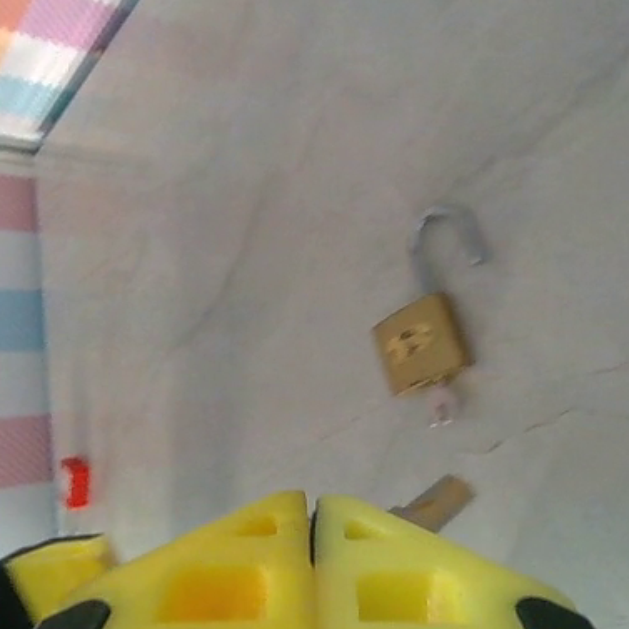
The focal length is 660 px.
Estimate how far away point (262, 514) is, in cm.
8.3
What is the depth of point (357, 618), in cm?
6.2
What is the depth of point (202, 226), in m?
0.534
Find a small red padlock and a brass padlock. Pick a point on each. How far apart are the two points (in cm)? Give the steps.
Small red padlock: pixel (77, 471), depth ≈ 70.8 cm
Brass padlock: pixel (421, 342), depth ≈ 32.6 cm
Difference across the image ≈ 34.8 cm
Depth difference = 70.8 - 32.6 = 38.2 cm
Distance = √(difference across the image² + depth difference²) = √(34.8² + 38.2²) = 51.7 cm
